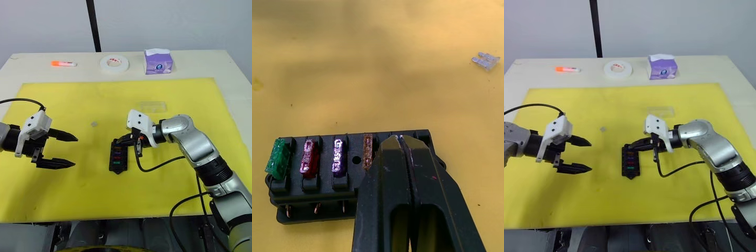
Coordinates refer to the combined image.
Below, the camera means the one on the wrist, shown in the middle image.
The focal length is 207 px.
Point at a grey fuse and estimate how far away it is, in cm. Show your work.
Location: (486, 61)
Opposite edges: (472, 57), (496, 65)
Apparent span = √((496 - 472)² + (65 - 57)²) = 25 px
True span ≈ 2.2 cm
Distance from the camera = focal length · true span / apparent span = 207 · 2.2 / 25 = 18.2 cm
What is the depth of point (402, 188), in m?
0.060
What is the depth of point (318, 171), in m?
0.109
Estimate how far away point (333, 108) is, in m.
0.164
